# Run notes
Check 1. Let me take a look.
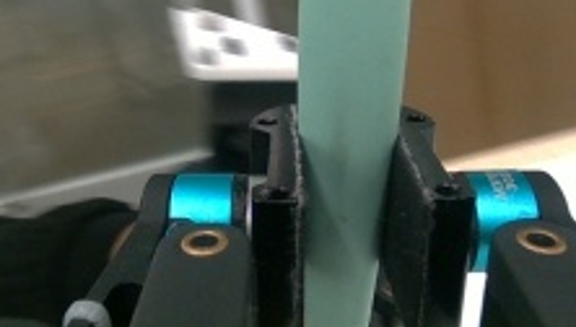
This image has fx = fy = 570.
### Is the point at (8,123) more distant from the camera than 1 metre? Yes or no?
yes

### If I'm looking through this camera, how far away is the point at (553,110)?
1.91 metres

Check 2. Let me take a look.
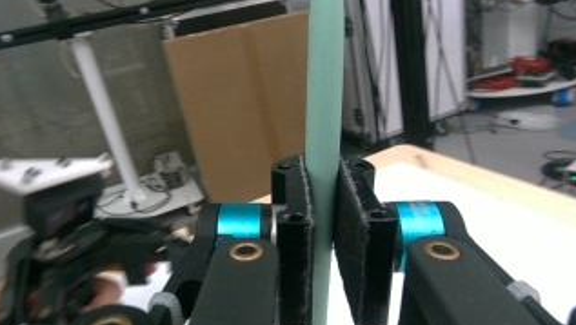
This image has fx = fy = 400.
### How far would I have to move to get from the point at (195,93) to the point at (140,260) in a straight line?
1.59 metres

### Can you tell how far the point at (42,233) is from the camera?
0.25 metres

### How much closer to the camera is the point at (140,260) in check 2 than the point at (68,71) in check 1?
2.10 metres

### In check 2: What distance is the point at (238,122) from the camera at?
1.90 metres

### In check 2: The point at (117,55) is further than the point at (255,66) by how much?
0.71 metres

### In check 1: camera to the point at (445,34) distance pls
1.80 metres

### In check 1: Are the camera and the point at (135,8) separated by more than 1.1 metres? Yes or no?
yes

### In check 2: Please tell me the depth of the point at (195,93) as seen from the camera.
1.80 metres

